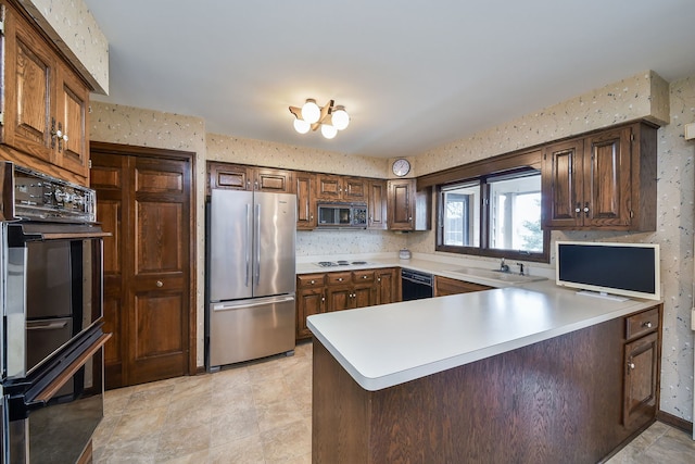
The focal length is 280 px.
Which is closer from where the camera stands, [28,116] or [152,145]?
[28,116]

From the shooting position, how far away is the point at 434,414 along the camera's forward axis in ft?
3.59

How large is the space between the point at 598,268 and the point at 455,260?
6.07 ft

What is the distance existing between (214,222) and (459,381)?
8.16 ft

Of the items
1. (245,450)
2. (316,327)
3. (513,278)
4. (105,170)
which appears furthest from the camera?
(513,278)

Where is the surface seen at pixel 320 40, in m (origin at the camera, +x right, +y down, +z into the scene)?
(-0.16, -1.12, 1.65)

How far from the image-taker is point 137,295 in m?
2.55

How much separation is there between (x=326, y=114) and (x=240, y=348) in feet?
7.92

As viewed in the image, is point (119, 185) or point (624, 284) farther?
point (119, 185)

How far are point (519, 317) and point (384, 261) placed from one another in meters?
2.88

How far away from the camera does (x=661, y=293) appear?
2.10 meters

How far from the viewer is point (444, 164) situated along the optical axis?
12.1 feet

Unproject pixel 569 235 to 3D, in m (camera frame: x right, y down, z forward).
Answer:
(2.06, 0.03, 2.61)

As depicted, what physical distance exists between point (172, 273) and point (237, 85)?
1.79 m

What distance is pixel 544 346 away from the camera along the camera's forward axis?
54.8 inches

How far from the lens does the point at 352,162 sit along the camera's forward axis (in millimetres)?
4086

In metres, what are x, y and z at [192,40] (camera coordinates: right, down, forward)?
(-0.92, -1.13, 1.67)

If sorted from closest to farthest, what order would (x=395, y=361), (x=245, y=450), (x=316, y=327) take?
1. (x=395, y=361)
2. (x=316, y=327)
3. (x=245, y=450)

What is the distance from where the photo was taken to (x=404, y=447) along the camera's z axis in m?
1.04

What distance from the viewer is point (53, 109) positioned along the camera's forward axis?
1245 millimetres

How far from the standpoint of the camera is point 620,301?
1.90m

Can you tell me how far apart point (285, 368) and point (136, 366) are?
1.32 meters

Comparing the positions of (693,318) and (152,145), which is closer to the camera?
(693,318)
